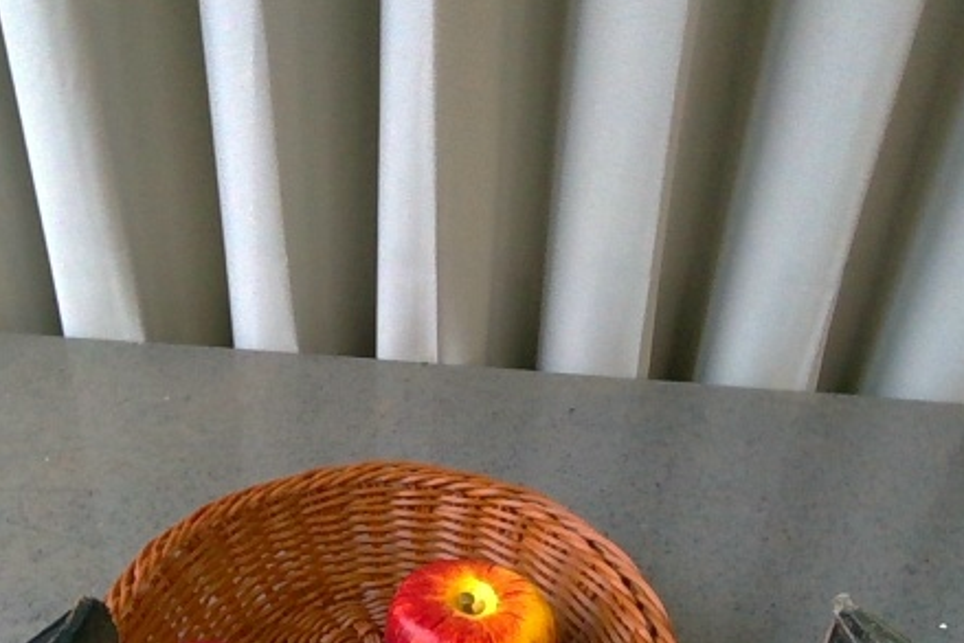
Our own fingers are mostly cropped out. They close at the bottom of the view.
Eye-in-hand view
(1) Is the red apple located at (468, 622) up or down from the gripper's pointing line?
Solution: For pointing at the red apple located at (468, 622), the required vertical shift in the gripper's own frame is down.
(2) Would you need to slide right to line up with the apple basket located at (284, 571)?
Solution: No.
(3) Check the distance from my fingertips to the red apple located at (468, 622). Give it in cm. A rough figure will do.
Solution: Roughly 24 cm.
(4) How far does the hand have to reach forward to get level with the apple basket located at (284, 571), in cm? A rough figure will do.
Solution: Looks like 27 cm.
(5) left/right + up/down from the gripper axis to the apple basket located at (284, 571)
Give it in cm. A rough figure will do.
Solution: It's 6 cm left and 20 cm down in the gripper's frame.
